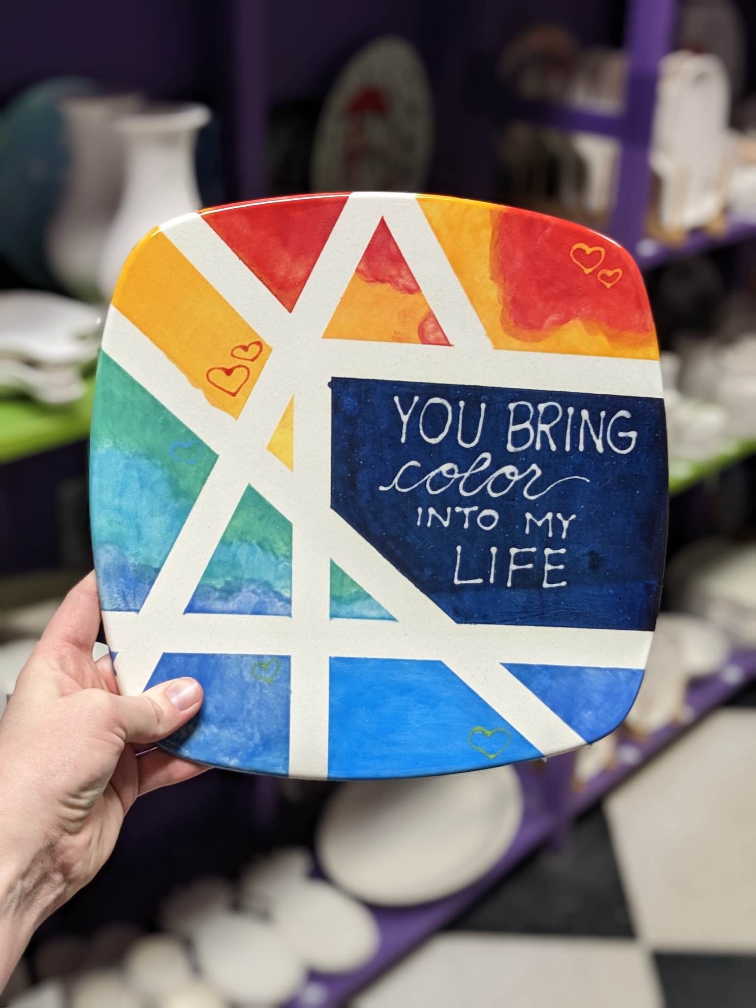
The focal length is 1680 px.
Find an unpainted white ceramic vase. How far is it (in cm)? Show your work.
Location: (89, 190)
Edges: (75, 297), (103, 95)
Size in the image = √((103 - 75)² + (297 - 95)²) = 204 px
Real size ≈ 23.0 cm
Distance from the camera = focal length · real size / size in the image = 1680 · 23.0 / 204 = 189.4 cm
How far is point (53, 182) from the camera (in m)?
1.911
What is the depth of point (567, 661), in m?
1.513
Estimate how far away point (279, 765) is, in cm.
150.1
